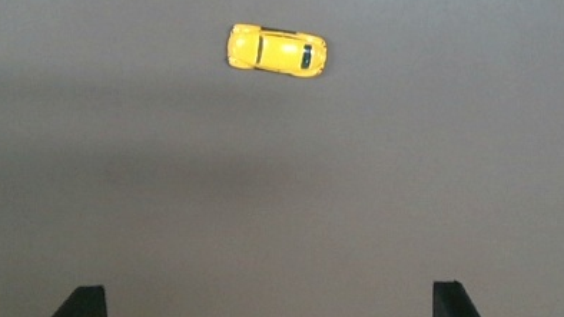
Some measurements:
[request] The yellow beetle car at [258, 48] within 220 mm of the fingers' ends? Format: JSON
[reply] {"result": false}
